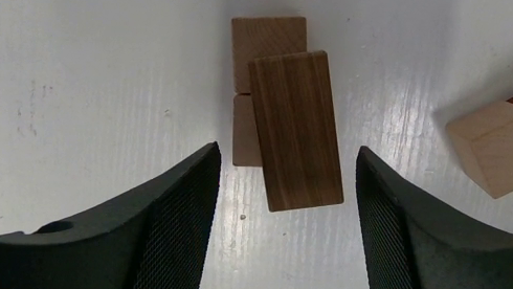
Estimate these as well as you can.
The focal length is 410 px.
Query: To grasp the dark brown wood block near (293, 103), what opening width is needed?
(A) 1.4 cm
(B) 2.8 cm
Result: B
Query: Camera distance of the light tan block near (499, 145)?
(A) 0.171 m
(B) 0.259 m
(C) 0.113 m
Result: A
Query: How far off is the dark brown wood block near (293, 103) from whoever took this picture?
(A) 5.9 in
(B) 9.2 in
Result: A
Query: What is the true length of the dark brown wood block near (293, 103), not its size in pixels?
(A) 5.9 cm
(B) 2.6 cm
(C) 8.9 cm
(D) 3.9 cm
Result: A
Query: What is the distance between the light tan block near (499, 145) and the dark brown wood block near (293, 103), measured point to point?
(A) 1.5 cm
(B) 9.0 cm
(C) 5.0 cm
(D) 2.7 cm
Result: B
